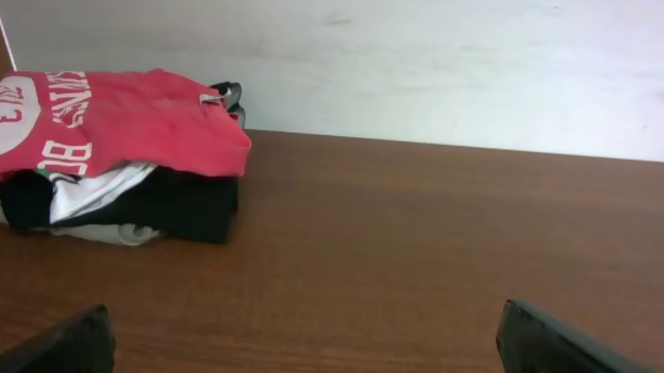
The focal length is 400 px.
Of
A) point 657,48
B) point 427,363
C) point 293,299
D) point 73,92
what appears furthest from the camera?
point 657,48

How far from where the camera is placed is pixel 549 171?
1.880 feet

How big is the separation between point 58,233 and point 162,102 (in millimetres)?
170

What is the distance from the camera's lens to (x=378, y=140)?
0.628 m

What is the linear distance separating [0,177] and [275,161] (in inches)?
11.94

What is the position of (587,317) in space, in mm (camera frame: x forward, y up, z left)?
(340, -108, -211)

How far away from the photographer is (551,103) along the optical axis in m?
0.589

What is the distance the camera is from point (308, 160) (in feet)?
1.823

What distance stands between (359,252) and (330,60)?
311mm

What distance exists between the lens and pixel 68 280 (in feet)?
1.082

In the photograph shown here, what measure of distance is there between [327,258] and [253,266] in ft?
0.228

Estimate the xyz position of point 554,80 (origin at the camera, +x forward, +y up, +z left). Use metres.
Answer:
(0.572, 0.149, -0.311)

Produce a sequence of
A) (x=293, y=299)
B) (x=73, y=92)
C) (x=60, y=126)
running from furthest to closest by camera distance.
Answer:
(x=73, y=92)
(x=60, y=126)
(x=293, y=299)

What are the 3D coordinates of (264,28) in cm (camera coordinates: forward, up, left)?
(56.3, 22.6, 9.7)

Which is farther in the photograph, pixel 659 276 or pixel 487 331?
pixel 659 276

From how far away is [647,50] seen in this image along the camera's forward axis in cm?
54.6

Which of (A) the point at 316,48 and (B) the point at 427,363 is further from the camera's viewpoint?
(A) the point at 316,48

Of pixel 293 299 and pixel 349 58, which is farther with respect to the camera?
pixel 349 58

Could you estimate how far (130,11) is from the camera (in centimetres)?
56.1

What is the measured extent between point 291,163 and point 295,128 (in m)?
0.109

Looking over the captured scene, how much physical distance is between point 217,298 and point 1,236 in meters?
0.240

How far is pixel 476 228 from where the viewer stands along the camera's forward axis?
44.0cm

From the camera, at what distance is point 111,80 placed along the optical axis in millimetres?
466
